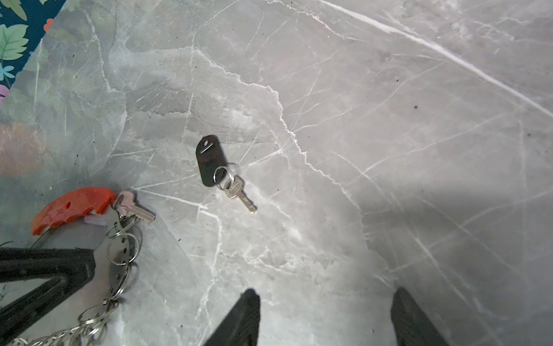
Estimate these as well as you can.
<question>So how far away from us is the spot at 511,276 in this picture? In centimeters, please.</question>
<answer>10.0 cm.</answer>
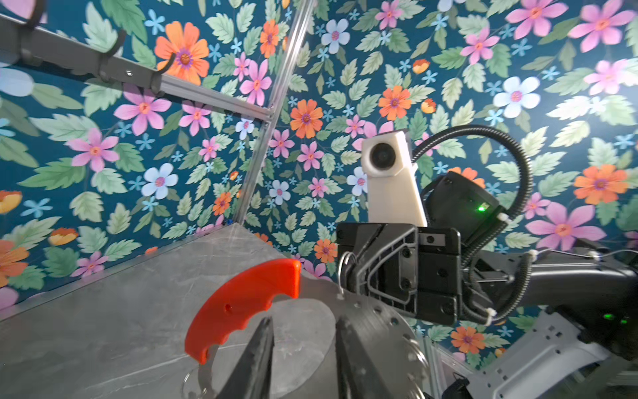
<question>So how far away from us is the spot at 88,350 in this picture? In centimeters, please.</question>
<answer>35.9 cm.</answer>
